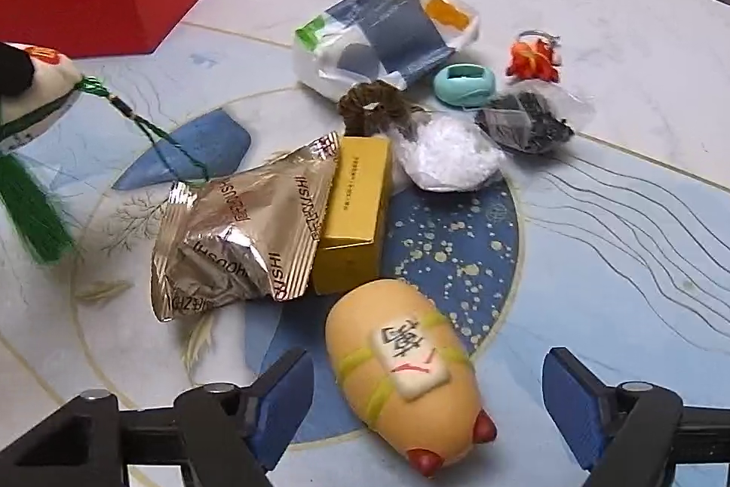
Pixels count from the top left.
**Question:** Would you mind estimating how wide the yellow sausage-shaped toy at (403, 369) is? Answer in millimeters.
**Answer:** 46 mm

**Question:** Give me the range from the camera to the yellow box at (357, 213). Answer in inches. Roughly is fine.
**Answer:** 10 in

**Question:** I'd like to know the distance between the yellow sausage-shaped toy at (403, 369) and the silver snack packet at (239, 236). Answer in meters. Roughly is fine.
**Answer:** 0.09 m

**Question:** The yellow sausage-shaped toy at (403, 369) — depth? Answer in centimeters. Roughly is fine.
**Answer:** 19 cm

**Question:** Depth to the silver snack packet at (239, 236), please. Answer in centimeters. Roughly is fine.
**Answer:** 23 cm

